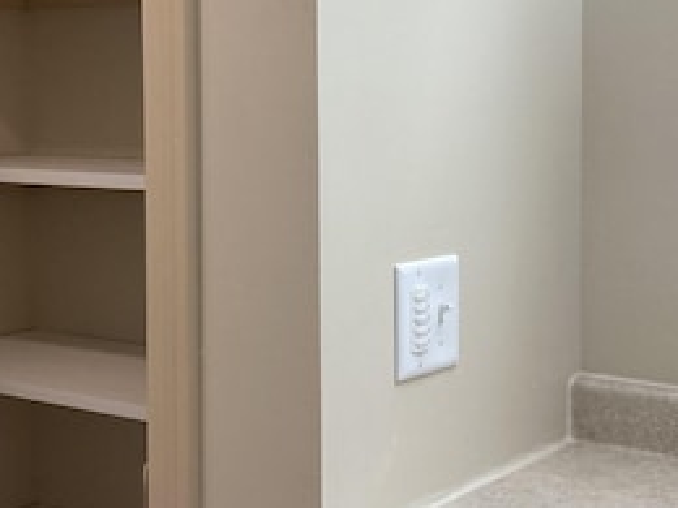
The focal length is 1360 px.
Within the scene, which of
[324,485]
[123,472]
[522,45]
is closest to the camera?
[324,485]

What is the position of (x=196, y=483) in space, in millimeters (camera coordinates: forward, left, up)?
(1510, 156, -251)

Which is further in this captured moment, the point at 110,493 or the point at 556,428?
the point at 110,493

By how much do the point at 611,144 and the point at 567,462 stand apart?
1.37 feet

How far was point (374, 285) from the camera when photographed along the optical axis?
145 centimetres

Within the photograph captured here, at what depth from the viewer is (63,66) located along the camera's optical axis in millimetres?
2232

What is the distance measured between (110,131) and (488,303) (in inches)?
32.1

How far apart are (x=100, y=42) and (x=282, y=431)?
3.21ft

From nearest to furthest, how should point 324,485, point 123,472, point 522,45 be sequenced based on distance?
point 324,485 < point 522,45 < point 123,472

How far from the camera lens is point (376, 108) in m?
1.43

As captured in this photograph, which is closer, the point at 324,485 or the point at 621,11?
the point at 324,485

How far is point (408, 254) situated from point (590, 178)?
1.38 ft

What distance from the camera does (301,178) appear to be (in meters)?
1.37

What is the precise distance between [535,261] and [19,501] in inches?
43.1

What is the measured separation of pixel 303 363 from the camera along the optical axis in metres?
1.39

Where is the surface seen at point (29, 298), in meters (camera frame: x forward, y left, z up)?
(2.33, 0.53, -0.08)

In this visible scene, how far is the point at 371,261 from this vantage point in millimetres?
1444

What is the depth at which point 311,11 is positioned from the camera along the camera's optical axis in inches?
52.8

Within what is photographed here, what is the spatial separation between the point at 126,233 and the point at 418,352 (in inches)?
32.2

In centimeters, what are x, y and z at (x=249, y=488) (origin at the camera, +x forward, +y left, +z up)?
(146, 10, -25)

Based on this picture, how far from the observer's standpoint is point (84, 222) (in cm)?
225

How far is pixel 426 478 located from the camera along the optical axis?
1.56m

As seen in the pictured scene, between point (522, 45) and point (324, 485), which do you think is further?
point (522, 45)
